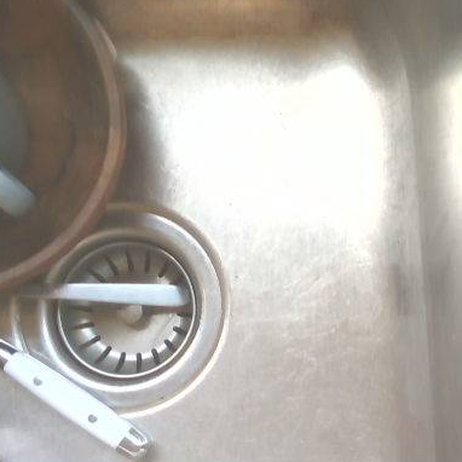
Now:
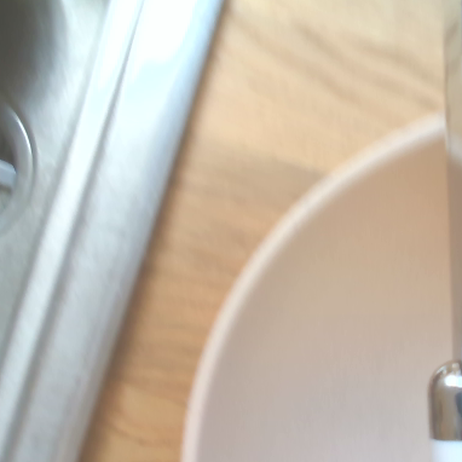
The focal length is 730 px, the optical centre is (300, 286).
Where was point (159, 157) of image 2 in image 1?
out of view
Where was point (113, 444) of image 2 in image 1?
out of view
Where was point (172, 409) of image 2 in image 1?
out of view
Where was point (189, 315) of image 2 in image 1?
out of view
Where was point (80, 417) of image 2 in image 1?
out of view
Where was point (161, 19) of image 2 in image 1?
out of view
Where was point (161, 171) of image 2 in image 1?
out of view
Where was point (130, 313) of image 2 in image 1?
out of view
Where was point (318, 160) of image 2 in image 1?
out of view
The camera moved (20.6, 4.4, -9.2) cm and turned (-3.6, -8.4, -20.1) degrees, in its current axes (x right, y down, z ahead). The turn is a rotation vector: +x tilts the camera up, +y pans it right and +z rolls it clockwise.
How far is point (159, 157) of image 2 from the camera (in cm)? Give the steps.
In image 1: out of view, so can't triangulate
Depth by eye: about 27.1 cm
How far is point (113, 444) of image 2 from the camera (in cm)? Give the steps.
In image 1: out of view, so can't triangulate
Depth by eye: about 28.0 cm
